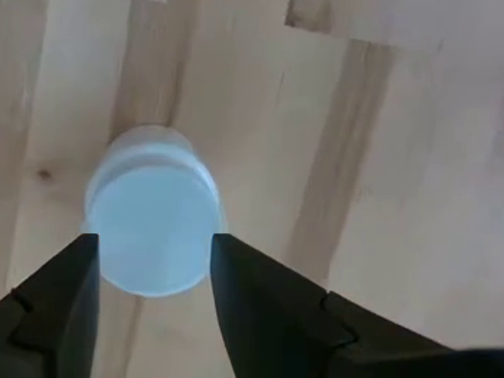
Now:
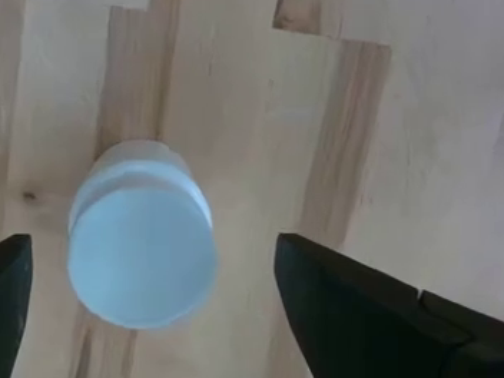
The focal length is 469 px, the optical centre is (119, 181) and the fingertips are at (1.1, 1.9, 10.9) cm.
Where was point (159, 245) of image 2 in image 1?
[171, 220]
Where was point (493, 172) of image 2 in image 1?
[488, 172]
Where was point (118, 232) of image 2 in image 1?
[133, 211]
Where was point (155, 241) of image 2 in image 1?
[167, 216]
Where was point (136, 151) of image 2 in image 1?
[150, 136]
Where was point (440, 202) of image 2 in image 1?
[435, 197]
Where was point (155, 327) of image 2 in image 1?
[162, 295]
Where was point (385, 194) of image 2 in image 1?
[384, 186]
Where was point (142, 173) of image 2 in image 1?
[158, 155]
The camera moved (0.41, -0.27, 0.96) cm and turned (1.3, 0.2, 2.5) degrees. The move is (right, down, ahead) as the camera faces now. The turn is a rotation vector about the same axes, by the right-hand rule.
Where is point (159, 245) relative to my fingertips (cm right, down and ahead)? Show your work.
Match in image 1: (171, 220)
Lens distortion: small
Without the rotation = (171, 220) rotated by (-1.3, -0.2, -2.5) degrees = (171, 228)
Disparity in y = 228 - 245 = -17 px
Pixels from centre = 228 - 181 = 47 px
Depth = (focal length * move down - pixels from centre * move ahead) / disparity = (469 * (-0.27) - 47 * 0.96) / (-17) = (-126.63 - 45.12) / (-17) = -171.75 / (-17) = 10.1 cm
Right of the camera = (x - centre x) * depth / focal length = (159 - 119) * 10.1 / 469 = 0.9 cm
Down from the camera = (y - centre y) * depth / focal length = (245 - 181) * 10.1 / 469 = 1.4 cm
Offset = (right, down, depth) - fingertips = (0.9, 1.4, 10.1) - (1.1, 1.9, 10.9) = (-0.2, -0.5, -0.8) cm
Between the fingers? yes
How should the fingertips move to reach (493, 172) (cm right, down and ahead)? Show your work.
Match in image 1: (488, 172)
Lens distortion: small
Without the rotation = (488, 172) rotated by (-1.3, -0.2, -2.5) degrees = (485, 167)
Disparity in x = 485 - 493 = -8 px, too small to triangulate
Depth ≈ 17.0 cm
Right of the camera ≈ 13.8 cm
Down from the camera ≈ -0.3 cm
Offset = (right, down, depth) - fingertips = (13.8, -0.3, 17.0) - (1.1, 1.9, 10.9) = (12.7, -2.2, 6.1) cm
Between the fingers? no
